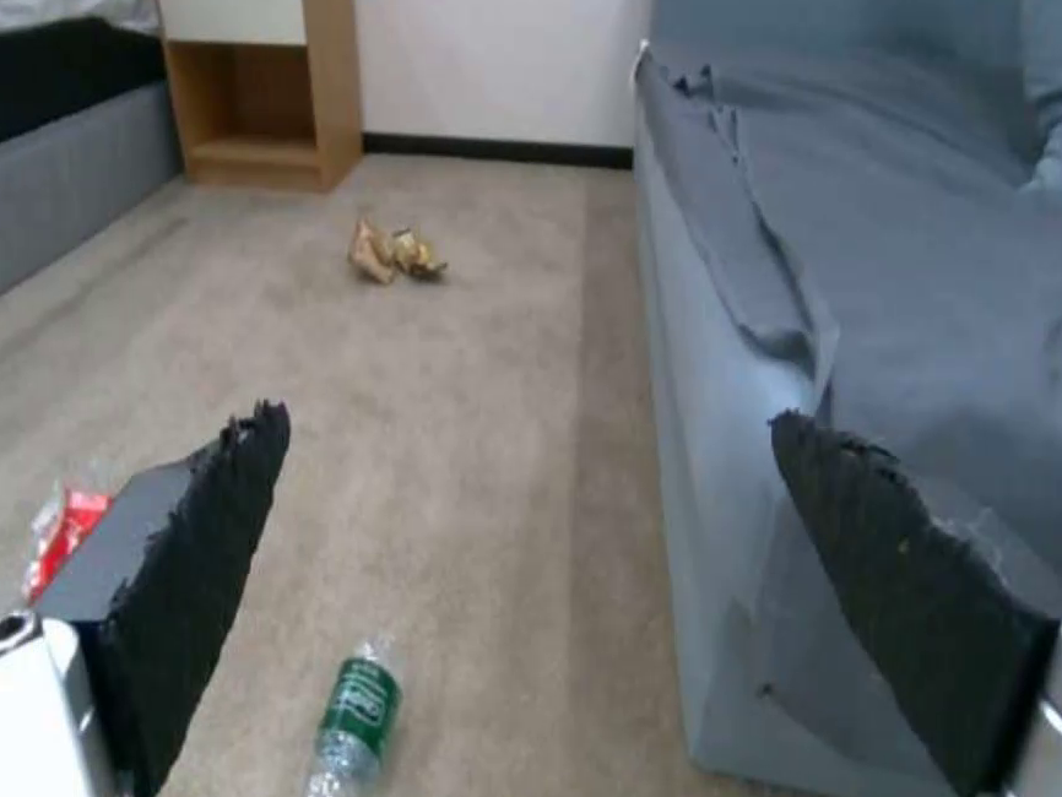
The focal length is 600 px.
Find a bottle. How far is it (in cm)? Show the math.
Position in the image: (368, 694)
Endpoints: (322, 719), (388, 738)
Size in the image = √((388 - 322)² + (738 - 719)²) = 69 px
True size ≈ 5.7 cm
Depth = focal length × true size / size in the image = 600 × 5.7 / 69 = 49.6 cm
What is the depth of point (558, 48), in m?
1.678
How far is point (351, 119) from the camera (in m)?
1.742
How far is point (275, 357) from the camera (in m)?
1.025
